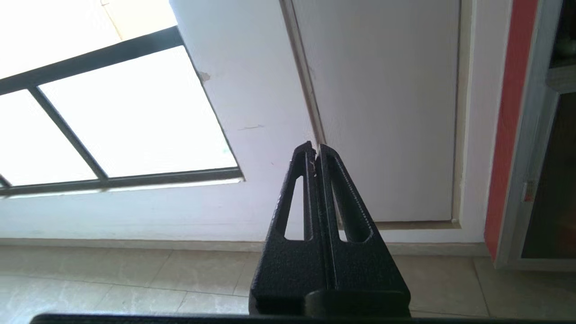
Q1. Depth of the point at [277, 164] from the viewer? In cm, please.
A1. 134 cm

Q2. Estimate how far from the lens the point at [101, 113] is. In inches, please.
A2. 59 in

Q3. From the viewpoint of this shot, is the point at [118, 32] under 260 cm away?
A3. Yes

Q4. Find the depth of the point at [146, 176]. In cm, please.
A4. 170 cm

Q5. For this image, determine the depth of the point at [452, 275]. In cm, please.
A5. 132 cm

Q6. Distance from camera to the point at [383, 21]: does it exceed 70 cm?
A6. Yes

